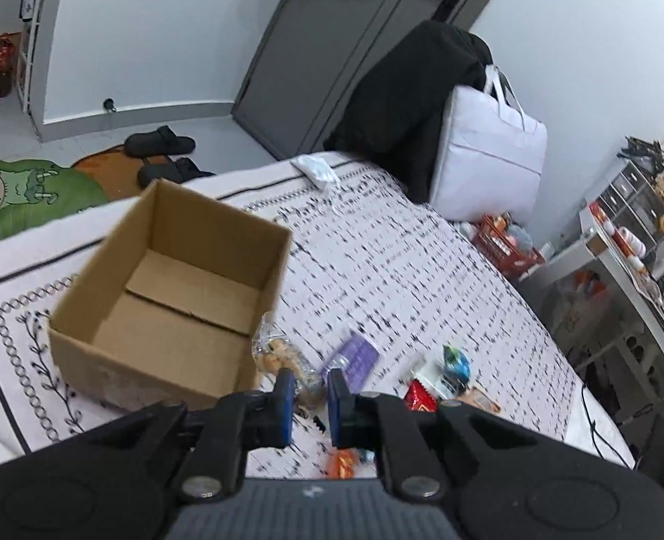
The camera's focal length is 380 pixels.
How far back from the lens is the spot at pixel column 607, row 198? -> about 74.5 cm
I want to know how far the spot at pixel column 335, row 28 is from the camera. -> about 118.3 cm
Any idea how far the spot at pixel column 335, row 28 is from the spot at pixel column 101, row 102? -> about 89.2 cm
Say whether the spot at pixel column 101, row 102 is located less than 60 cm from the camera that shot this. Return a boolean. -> false
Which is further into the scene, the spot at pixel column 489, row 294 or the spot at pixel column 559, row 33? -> the spot at pixel column 559, row 33
